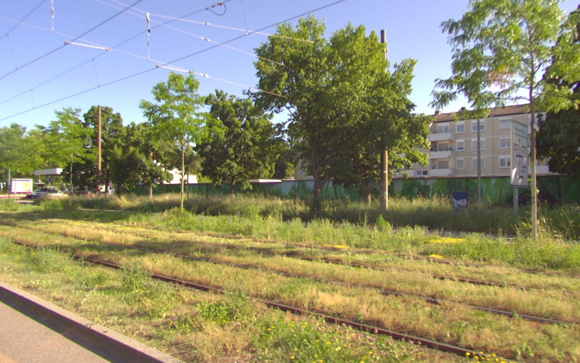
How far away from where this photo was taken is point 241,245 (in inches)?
426

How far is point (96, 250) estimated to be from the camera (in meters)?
9.94

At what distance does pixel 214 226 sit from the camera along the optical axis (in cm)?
1448

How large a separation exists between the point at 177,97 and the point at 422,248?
38.4ft

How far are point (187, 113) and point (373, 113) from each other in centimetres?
856

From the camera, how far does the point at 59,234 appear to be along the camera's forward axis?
13.8m

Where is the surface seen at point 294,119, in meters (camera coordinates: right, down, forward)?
(0.29, -3.33, 23.05)

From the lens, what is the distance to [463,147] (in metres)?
65.8

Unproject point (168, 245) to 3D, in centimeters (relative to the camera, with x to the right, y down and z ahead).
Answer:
(-320, 162, 1094)

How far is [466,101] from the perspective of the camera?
10274 millimetres

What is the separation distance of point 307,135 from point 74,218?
12.9 metres

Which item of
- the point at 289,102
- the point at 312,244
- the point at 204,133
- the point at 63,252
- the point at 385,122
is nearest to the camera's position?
the point at 63,252

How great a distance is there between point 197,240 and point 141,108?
7.34 meters

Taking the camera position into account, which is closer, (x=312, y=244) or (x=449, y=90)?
(x=449, y=90)

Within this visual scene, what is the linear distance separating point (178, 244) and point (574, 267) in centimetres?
888

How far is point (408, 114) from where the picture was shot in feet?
70.1

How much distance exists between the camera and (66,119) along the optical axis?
79.6 feet

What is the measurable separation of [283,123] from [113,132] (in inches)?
1554

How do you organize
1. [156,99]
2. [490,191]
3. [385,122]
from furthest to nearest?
[490,191]
[385,122]
[156,99]

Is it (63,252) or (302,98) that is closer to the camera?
(63,252)

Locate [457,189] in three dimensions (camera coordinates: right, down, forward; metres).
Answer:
(11.45, 0.55, 28.17)

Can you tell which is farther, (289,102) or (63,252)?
(289,102)

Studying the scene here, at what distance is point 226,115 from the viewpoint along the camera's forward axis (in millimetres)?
38050
